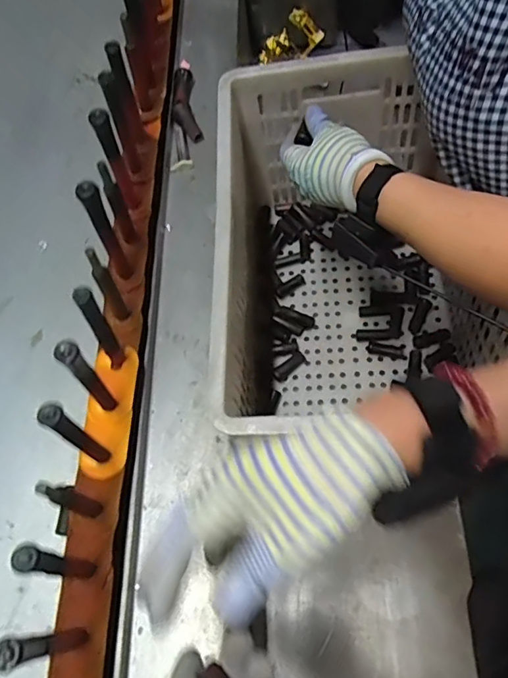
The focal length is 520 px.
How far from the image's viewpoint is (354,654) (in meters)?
0.635

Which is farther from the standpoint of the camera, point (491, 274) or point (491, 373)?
point (491, 274)

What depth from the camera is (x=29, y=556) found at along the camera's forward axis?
13.92 inches

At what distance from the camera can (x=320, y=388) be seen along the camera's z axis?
0.724m

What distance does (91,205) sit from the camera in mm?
491

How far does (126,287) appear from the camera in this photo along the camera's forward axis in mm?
593

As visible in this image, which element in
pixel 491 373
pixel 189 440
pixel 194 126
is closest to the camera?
pixel 491 373

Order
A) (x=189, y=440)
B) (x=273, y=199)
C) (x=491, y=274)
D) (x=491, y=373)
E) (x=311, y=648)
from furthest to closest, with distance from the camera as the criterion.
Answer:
(x=273, y=199) > (x=311, y=648) > (x=189, y=440) > (x=491, y=274) > (x=491, y=373)

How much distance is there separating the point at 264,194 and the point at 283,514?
62.8cm

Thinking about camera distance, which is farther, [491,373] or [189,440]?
[189,440]

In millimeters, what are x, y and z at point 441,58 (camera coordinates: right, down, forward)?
(154, -230, 430)

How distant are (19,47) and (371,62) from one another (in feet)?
1.558

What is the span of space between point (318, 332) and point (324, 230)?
17.3 cm

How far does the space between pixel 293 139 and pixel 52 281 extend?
12.90 inches

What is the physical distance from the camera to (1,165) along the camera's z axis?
2.391 feet

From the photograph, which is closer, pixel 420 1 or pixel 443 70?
pixel 443 70

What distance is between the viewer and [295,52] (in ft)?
3.249

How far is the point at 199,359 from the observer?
57.9 centimetres

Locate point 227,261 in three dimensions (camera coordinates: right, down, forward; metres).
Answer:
(-0.027, -0.079, 0.534)

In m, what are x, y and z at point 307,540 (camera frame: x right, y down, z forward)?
(0.029, 0.109, 0.284)

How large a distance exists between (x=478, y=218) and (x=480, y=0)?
15.6cm

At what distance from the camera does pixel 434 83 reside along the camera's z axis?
0.442 m

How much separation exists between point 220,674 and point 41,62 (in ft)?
2.541
